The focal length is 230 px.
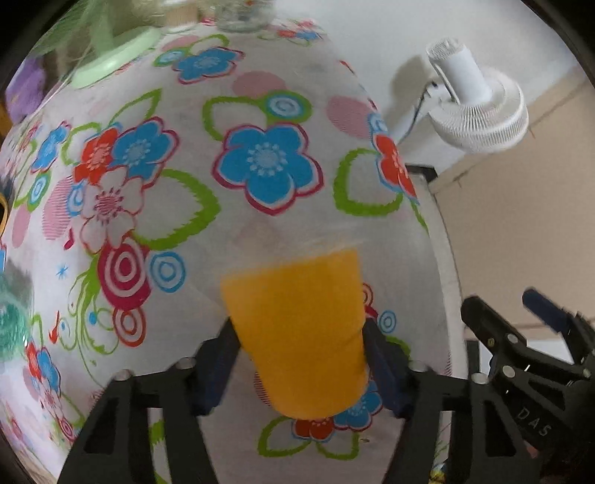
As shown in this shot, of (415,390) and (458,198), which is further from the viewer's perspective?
(458,198)

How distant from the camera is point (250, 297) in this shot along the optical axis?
9.8 cm

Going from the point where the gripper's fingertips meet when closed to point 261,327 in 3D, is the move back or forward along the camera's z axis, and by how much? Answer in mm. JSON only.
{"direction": "back", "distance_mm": 32}

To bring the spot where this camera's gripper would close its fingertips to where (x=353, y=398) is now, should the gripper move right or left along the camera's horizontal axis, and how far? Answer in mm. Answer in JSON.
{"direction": "right", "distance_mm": 29}

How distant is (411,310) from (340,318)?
0.089 meters

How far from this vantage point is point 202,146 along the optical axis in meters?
0.150

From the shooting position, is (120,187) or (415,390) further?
(120,187)

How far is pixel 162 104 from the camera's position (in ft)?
0.498

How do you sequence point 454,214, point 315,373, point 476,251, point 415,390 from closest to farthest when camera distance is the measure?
point 415,390 → point 315,373 → point 476,251 → point 454,214

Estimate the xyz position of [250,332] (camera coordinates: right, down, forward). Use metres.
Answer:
(-0.023, 0.034, 0.101)

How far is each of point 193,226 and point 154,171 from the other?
0.203 feet

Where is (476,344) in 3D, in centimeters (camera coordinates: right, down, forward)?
(99.1, 47.8, 92.5)

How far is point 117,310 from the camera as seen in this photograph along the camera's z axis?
4.56 inches

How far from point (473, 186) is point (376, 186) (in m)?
1.061

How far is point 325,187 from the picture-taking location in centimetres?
16.1

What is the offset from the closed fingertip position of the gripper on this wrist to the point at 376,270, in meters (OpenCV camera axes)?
(0.055, -0.027, 0.025)

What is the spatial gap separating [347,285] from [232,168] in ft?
0.380

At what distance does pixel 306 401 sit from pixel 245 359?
4.7cm

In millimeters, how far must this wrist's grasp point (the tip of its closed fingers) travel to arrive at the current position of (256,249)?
50

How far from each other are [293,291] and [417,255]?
12.0cm

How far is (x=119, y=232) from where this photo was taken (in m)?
0.126

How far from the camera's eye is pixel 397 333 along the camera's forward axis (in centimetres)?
14.9

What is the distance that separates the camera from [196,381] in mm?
70

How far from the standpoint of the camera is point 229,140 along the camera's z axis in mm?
155

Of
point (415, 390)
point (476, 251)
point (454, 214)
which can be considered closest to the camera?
point (415, 390)

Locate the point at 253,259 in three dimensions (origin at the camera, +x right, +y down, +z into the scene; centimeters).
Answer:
(-2.9, 0.0, 14.1)

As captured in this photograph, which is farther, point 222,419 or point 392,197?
point 392,197
